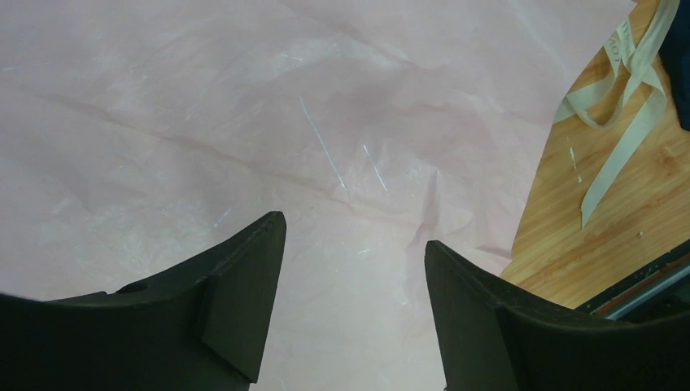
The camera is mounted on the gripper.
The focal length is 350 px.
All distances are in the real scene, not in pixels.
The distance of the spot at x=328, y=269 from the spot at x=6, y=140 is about 26.6 cm.
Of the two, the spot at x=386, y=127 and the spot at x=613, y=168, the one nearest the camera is the spot at x=386, y=127.
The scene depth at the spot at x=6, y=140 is 25.4 cm.
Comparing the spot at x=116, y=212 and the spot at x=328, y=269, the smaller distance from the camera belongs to the spot at x=116, y=212.
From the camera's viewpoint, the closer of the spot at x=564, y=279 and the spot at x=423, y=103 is the spot at x=423, y=103.
